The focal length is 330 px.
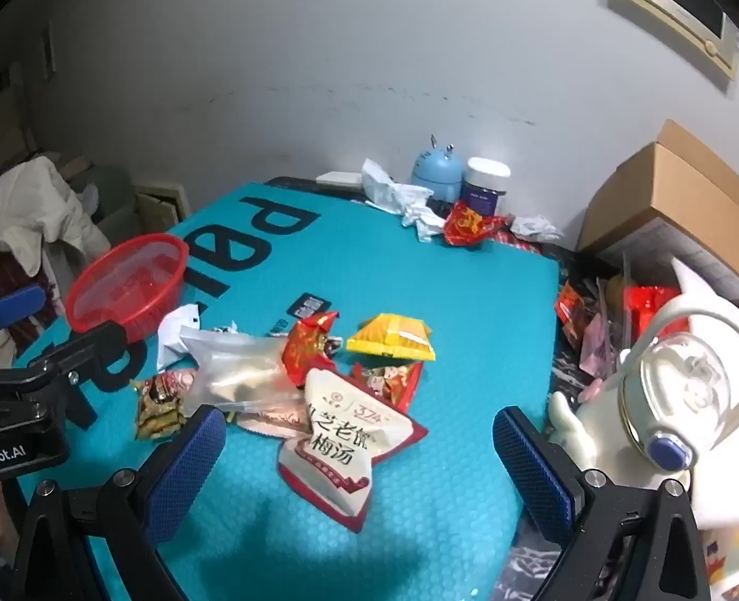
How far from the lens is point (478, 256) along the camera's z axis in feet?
1.385

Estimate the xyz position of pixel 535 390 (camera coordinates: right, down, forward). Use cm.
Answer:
(15.3, 8.2, 26.3)

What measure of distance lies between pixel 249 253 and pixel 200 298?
0.100 meters

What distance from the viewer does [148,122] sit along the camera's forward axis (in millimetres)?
749

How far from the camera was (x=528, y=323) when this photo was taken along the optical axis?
32.8 centimetres

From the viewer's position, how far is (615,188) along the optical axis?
30.6 cm

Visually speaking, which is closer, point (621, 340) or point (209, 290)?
point (621, 340)

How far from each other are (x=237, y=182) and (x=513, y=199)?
0.647m

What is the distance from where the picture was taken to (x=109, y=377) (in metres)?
0.264

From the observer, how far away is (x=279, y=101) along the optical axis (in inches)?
22.03

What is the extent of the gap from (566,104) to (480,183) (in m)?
0.196

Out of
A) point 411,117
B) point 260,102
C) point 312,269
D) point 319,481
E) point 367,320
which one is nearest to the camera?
point 319,481

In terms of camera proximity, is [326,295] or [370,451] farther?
[326,295]

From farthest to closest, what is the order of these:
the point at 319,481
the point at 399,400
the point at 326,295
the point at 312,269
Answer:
the point at 312,269, the point at 326,295, the point at 399,400, the point at 319,481

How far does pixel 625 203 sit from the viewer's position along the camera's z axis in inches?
10.78

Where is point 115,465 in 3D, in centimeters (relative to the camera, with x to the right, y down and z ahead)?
(-22.8, 14.6, 19.7)

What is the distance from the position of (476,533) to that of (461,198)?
1.463 ft

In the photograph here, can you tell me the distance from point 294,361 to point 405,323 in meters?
0.100

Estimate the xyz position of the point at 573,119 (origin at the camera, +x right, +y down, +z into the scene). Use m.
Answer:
(0.306, -0.273, 0.361)

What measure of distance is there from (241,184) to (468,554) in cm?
85.0

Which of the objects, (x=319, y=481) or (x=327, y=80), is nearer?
(x=319, y=481)

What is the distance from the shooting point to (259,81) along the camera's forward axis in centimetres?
54.4

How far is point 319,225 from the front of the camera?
0.474 meters
